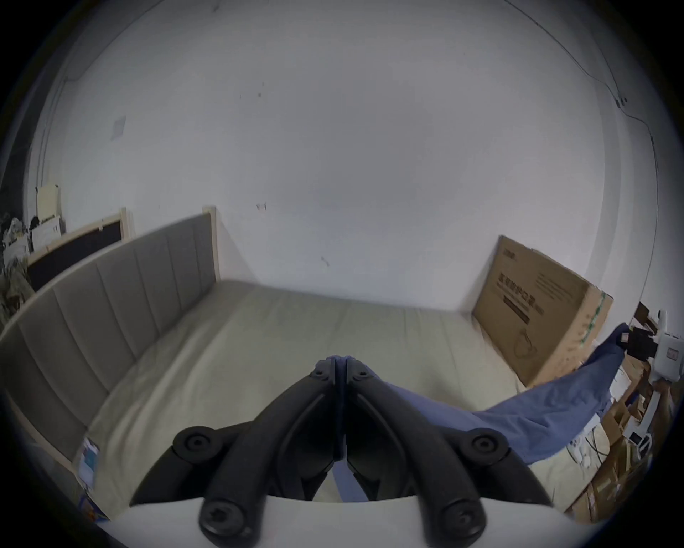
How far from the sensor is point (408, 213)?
87.3 centimetres

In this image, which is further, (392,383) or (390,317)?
(390,317)

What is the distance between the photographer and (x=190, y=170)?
770mm

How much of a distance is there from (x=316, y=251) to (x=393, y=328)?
501 mm

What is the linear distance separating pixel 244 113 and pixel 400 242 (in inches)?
38.60

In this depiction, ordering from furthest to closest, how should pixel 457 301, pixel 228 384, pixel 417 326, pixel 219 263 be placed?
pixel 457 301, pixel 219 263, pixel 417 326, pixel 228 384

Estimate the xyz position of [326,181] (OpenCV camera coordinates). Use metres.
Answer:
(-0.068, -0.410, 0.824)

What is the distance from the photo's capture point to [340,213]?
0.882m

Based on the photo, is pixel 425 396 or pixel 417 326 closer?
pixel 425 396

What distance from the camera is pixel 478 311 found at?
1024 mm

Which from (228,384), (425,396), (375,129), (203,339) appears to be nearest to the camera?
(228,384)

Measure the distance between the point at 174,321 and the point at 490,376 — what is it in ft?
4.223

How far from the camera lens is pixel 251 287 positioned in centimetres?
96.7

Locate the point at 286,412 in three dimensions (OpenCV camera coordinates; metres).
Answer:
(-0.021, 0.051, 0.062)

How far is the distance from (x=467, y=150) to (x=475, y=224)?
0.379 metres

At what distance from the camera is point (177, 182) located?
2.585 feet

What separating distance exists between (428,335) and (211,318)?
3.027 ft

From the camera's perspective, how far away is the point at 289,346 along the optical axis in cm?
65.8

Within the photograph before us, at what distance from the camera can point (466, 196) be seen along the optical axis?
822mm

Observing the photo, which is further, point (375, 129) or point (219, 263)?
point (219, 263)

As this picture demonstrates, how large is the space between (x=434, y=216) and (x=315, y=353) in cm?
79.3

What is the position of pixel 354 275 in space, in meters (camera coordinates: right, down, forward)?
(0.059, 0.002, 1.002)

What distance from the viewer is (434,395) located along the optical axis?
0.532 meters
